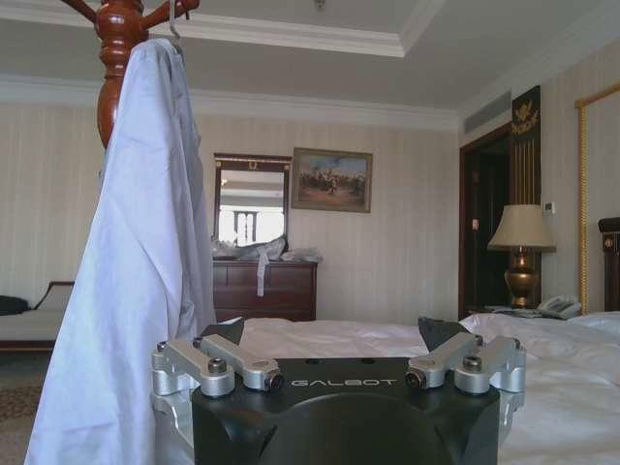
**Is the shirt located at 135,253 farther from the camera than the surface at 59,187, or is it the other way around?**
surface at 59,187

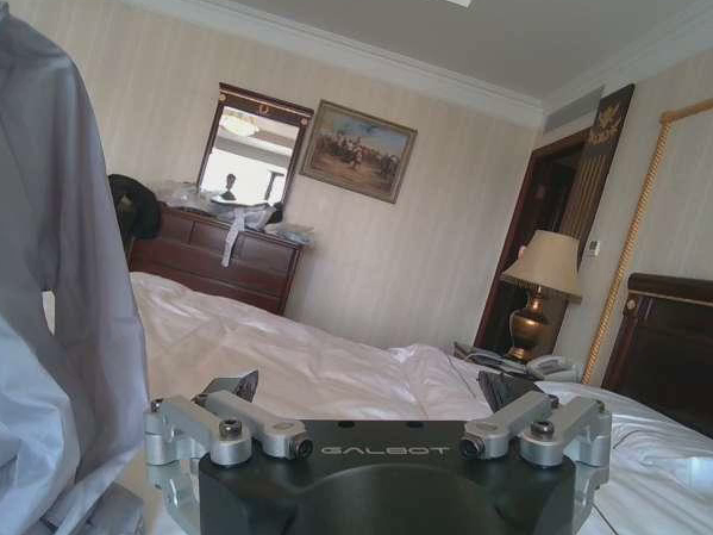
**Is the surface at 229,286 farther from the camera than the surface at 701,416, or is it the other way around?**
surface at 229,286

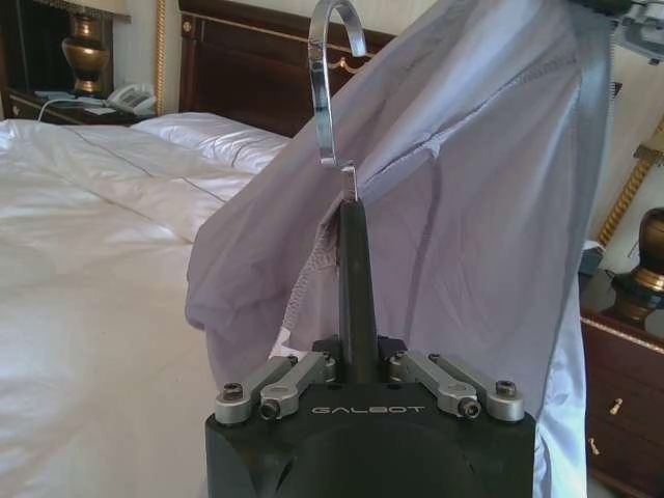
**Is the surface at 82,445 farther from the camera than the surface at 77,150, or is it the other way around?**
surface at 77,150

